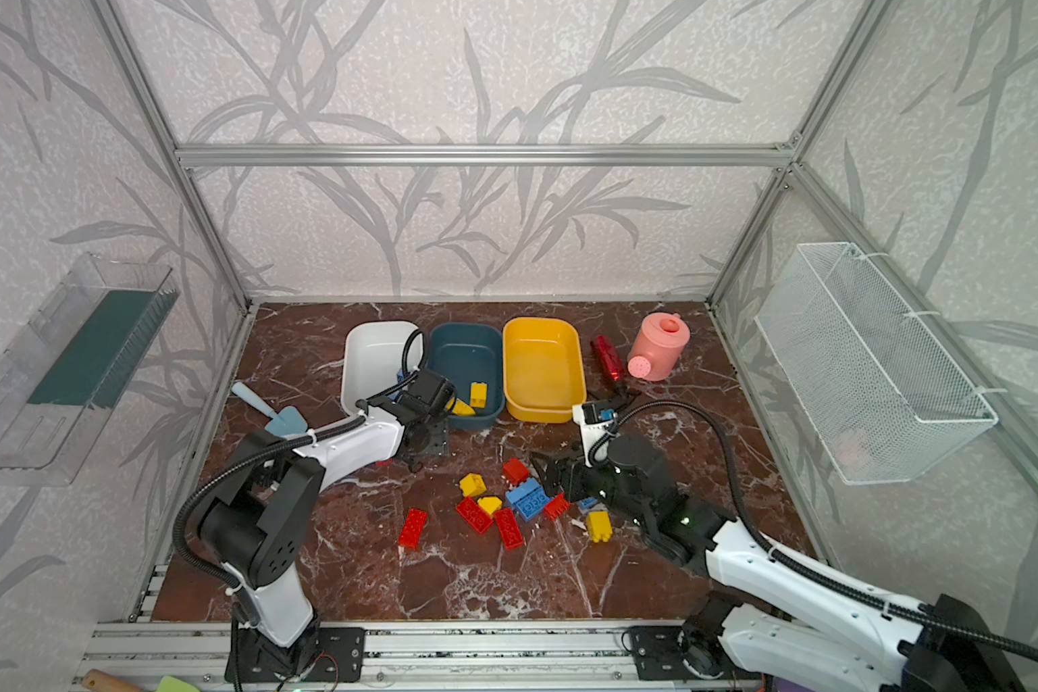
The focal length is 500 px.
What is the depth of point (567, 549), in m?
0.852
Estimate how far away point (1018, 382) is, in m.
0.605
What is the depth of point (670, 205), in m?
1.076
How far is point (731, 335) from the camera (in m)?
1.214
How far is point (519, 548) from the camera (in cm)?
85.0
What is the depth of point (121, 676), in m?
0.732
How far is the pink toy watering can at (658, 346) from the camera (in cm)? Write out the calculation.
Real span ≈ 10.6 cm
Endpoints: (635, 339), (682, 353)
Span in the image = √((682 − 635)² + (353 − 339)²) = 49 px
Depth = focal length × real span / span in the image = 500 × 10.6 / 49 = 108.2 cm
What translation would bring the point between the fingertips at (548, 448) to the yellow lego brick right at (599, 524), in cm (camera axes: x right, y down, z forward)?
9.2, 13.5, 3.1
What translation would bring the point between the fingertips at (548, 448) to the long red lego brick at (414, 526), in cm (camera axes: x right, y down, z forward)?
-22.3, 14.6, 4.7
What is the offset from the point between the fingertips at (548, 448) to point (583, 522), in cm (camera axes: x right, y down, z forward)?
7.3, 14.4, 6.6
